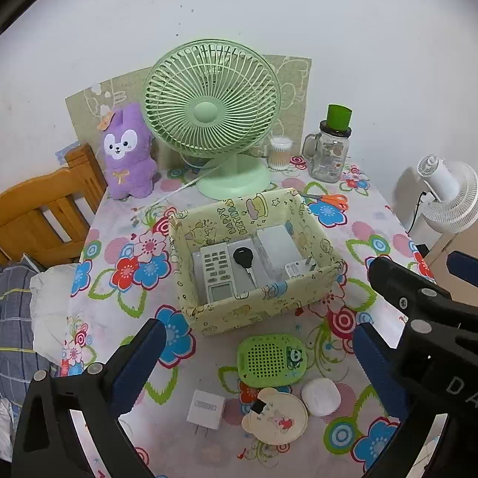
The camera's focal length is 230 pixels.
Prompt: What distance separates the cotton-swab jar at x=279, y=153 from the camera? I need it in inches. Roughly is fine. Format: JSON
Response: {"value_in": 20}

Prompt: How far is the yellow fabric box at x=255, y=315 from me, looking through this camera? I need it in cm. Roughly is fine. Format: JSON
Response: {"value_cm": 28}

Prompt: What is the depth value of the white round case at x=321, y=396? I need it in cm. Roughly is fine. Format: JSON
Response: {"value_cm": 24}

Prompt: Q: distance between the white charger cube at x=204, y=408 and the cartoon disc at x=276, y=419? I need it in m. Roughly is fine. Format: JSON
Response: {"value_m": 0.09}

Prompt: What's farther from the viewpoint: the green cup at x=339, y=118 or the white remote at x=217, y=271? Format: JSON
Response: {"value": "green cup"}

